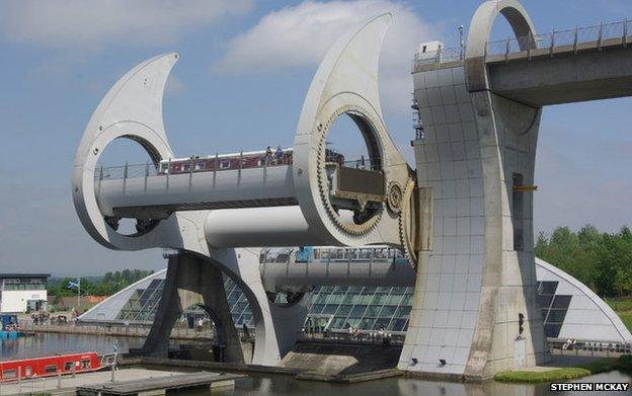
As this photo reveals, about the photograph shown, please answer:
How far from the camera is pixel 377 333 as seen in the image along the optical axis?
6719 cm

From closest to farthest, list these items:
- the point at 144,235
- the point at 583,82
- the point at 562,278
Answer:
the point at 583,82
the point at 144,235
the point at 562,278

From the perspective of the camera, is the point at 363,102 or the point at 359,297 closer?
the point at 363,102

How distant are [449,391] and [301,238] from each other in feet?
47.7

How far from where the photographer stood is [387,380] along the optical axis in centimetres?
4650

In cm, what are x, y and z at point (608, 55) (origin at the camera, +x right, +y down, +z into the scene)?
(1394, -681, 4447)

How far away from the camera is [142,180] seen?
166 ft

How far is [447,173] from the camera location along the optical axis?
162ft

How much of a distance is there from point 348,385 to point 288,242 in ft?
40.4

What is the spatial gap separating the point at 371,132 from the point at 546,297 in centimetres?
2535

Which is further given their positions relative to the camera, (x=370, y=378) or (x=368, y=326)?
(x=368, y=326)

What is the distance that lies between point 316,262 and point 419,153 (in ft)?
45.2

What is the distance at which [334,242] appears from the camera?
45469mm

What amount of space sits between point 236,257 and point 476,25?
22.0 m

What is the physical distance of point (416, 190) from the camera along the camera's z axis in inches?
2008

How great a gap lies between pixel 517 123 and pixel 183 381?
22271 mm

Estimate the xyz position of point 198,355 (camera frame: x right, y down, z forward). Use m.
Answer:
(-7.77, 10.40, 61.38)

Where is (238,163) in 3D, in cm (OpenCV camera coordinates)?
(-398, -177, 4784)

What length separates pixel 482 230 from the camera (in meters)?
48.4

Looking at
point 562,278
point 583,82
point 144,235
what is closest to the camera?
point 583,82

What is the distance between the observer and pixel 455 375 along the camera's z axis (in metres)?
46.4

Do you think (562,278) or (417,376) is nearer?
(417,376)

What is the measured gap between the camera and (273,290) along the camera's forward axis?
205 ft
